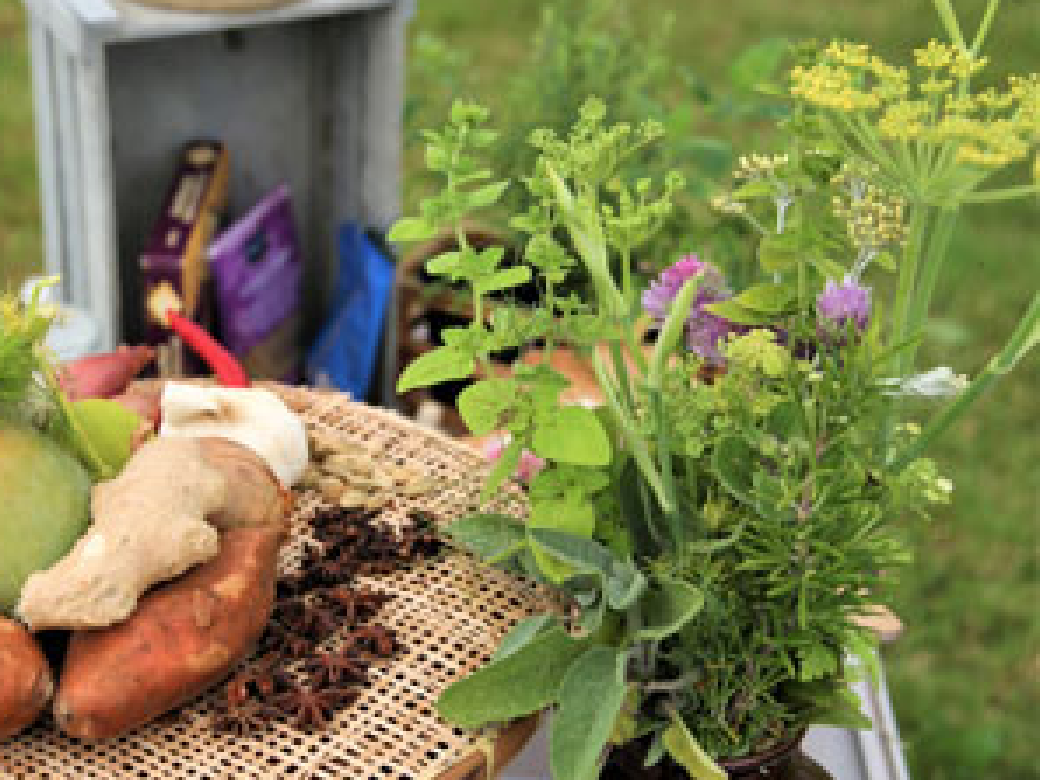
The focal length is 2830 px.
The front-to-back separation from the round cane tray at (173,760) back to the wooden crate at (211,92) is 21.5 inches.
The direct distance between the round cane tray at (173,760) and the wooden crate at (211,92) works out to 25.0 inches.
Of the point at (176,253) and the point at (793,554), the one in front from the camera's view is the point at (793,554).
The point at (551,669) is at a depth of 44.5 inches.
